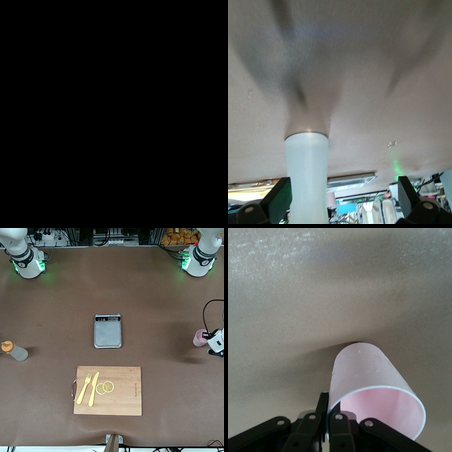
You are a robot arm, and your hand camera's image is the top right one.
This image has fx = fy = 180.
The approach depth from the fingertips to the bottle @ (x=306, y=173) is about 86 millimetres.
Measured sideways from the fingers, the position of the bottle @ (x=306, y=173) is 58 millimetres to the left.
